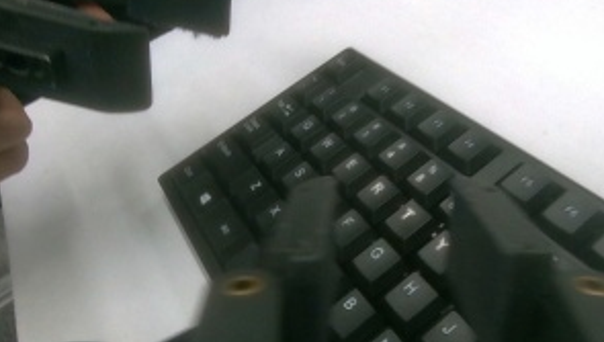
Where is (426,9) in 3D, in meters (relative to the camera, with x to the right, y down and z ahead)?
(0.083, -0.107, 0.289)

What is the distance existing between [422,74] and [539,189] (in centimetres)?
11.7

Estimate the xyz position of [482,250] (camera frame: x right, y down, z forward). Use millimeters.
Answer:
(33, 15, 78)

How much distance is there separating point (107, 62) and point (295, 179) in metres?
0.097

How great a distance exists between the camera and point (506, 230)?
0.245 feet

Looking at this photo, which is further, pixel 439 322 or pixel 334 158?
pixel 334 158

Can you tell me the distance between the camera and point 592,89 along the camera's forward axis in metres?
0.201

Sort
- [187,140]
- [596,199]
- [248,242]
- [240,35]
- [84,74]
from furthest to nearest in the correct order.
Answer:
1. [240,35]
2. [187,140]
3. [248,242]
4. [596,199]
5. [84,74]

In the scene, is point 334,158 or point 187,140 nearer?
point 334,158

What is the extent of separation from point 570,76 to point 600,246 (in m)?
0.116

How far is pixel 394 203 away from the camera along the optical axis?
0.560 ft

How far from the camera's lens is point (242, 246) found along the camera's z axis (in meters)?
0.184

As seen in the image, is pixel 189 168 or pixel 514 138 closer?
pixel 514 138

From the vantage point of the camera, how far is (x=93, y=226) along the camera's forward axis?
0.823 ft

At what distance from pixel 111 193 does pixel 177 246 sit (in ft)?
0.223

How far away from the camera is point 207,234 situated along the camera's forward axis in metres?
0.195

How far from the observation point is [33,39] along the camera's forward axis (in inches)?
4.53

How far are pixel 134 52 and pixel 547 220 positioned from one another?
135 mm

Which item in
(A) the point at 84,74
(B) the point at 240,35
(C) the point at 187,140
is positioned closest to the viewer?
(A) the point at 84,74

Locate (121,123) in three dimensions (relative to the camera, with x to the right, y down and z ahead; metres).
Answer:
(-0.118, -0.031, 0.309)

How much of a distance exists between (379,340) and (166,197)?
5.19 inches

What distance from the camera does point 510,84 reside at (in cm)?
22.0

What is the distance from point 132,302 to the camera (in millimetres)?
208
